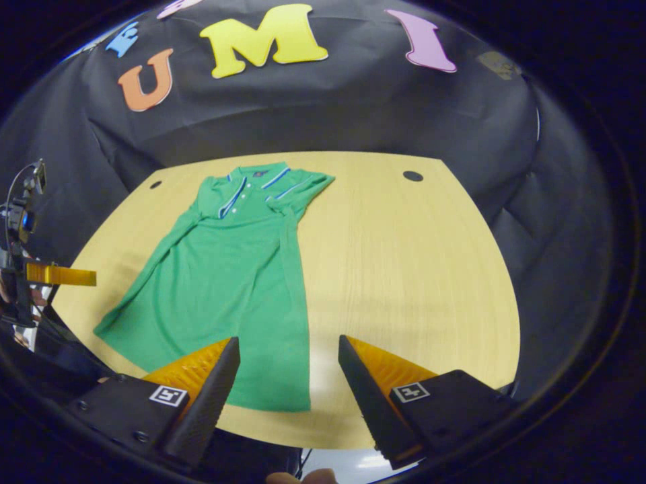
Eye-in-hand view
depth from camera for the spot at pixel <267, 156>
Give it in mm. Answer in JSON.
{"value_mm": 631}
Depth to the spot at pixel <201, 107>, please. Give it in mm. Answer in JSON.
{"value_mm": 481}
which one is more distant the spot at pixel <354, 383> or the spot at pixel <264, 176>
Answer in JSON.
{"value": "spot at pixel <264, 176>"}
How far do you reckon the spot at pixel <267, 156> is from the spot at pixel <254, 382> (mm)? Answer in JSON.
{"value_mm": 674}
